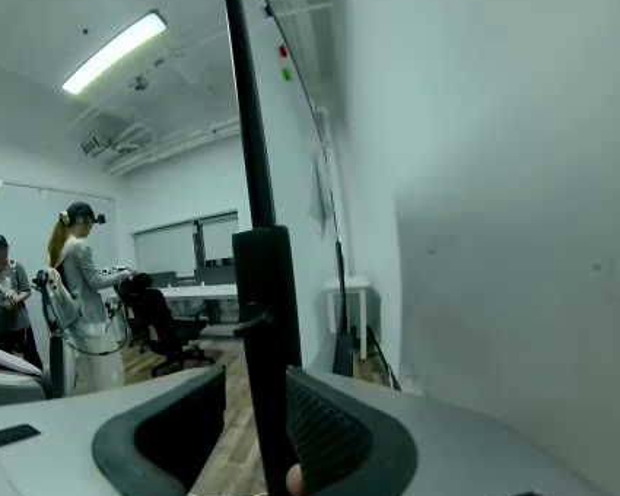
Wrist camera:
Measure how much further back the spot at (121, 226) is relative to the spot at (393, 213). Measure in m. Answer in a sentence.
I'd say 1.37 metres.
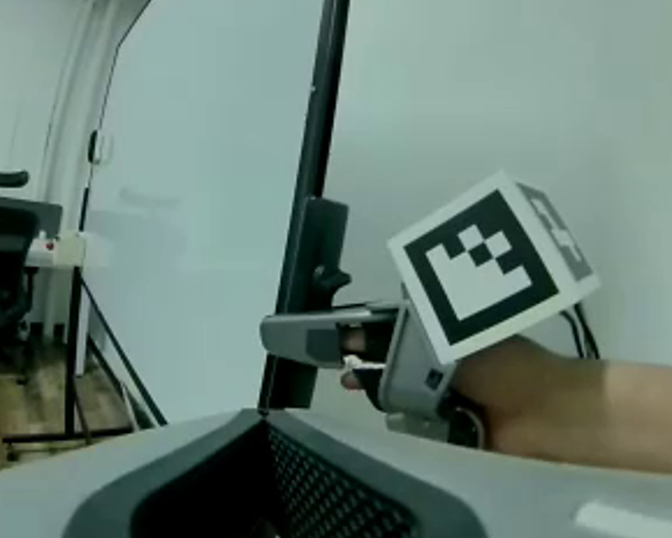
Measure how much further back the spot at (19, 330) is relative to the spot at (307, 172). Measure in m. Answer in a sentence.
I'd say 1.43 metres.
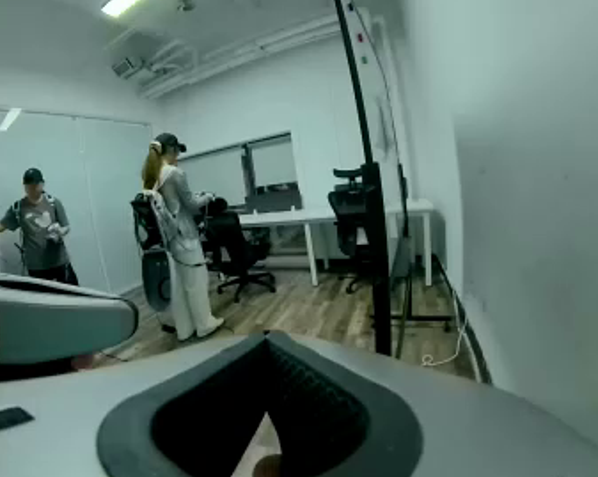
Measure how much further back the spot at (346, 179) is relative to the spot at (464, 62). Measure in m. Answer in a sentence.
I'd say 2.12 metres.
